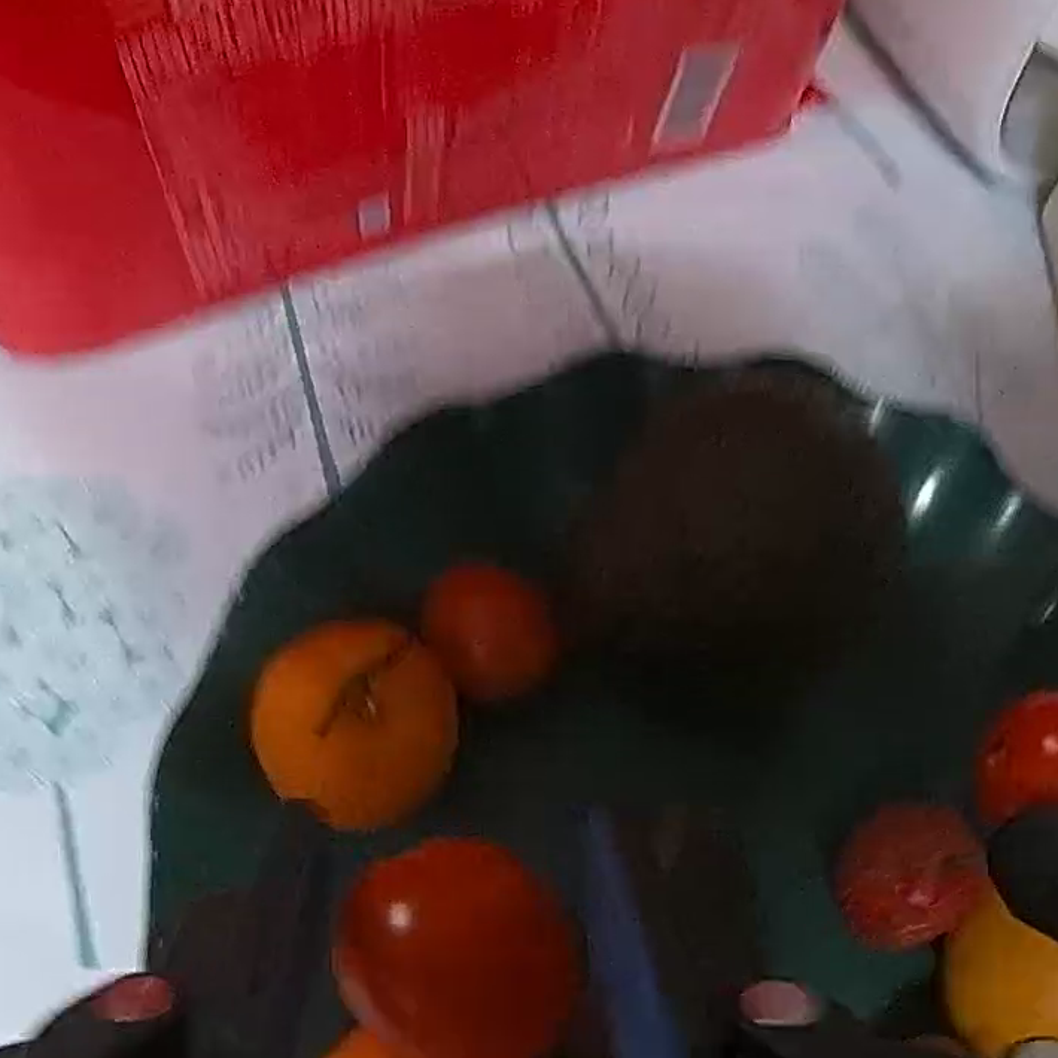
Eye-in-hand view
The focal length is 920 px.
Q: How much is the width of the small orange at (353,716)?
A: 3.9 centimeters
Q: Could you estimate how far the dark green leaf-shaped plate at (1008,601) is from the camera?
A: 19.4 centimeters
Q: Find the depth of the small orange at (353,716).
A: 16.2 centimeters
